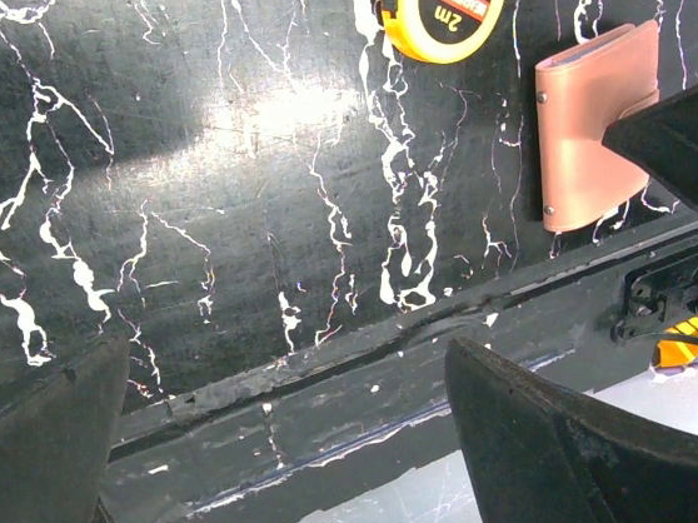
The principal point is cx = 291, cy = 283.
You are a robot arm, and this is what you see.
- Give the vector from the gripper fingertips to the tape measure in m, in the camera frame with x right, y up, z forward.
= (0.070, 0.141, 0.095)
